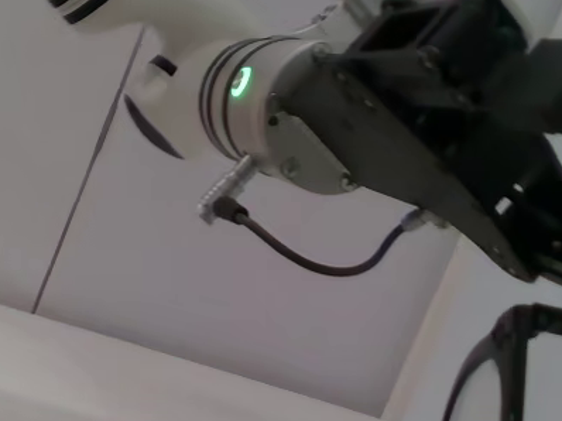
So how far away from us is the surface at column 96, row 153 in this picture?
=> Roughly 73.0 centimetres.
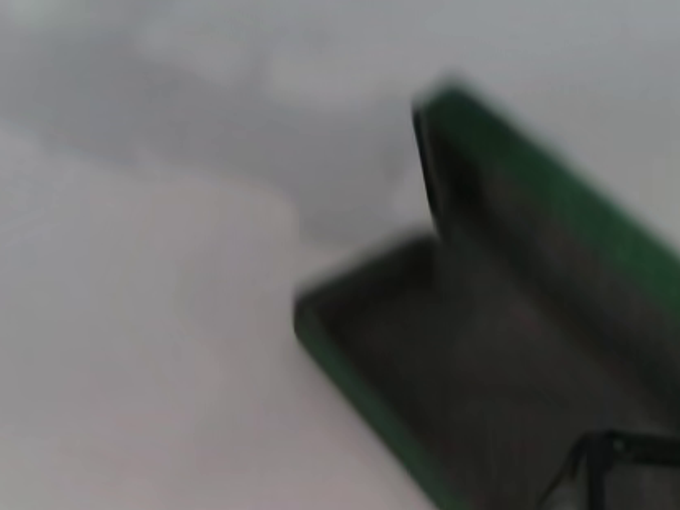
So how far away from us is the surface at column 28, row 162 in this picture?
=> Roughly 34.9 centimetres.
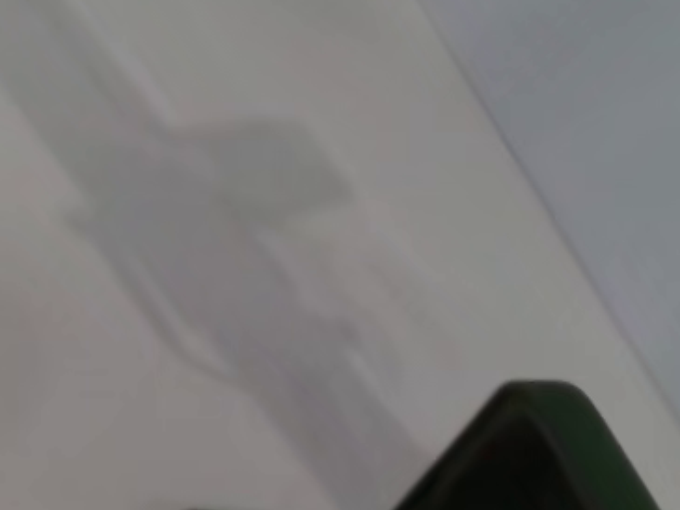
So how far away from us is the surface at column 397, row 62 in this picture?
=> Roughly 56.2 centimetres.
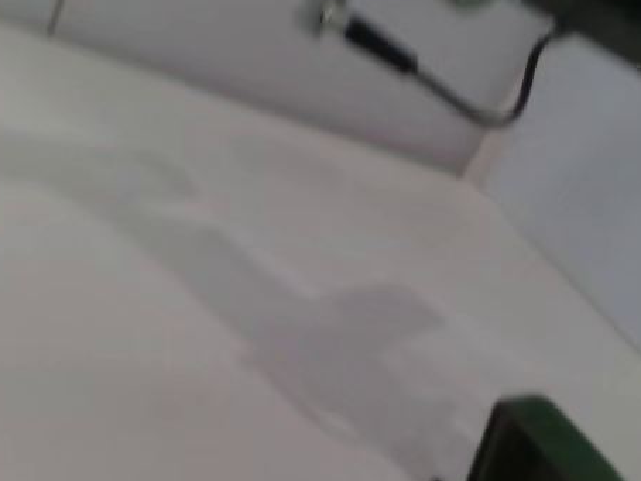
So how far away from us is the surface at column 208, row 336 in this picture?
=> Roughly 35.4 centimetres.
